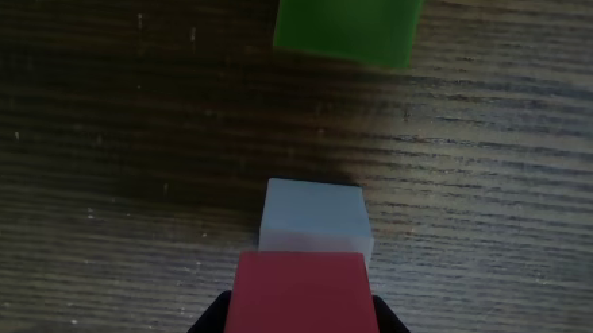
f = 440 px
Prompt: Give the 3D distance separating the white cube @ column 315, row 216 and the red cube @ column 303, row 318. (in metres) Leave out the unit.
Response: 0.033

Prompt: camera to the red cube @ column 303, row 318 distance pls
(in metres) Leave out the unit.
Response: 0.077

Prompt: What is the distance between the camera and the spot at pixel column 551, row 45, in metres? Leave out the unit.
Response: 0.106

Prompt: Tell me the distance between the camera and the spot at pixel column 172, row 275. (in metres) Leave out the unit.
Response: 0.134

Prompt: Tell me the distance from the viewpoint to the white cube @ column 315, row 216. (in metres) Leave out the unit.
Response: 0.106

